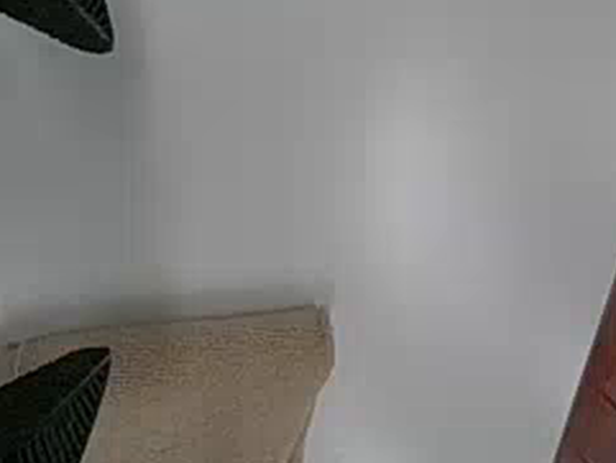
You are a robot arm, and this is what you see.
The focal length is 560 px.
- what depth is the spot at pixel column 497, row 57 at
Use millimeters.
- 291 mm, roughly.
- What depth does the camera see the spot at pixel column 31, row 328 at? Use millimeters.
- I'd say 242 mm.
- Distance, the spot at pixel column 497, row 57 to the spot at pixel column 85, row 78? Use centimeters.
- Just about 20.7 cm.
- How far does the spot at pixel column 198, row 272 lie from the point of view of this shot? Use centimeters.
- Approximately 26.8 cm.
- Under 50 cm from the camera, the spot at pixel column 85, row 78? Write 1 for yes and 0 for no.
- 1
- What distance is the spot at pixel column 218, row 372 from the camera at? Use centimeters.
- Roughly 28.2 cm from the viewpoint.
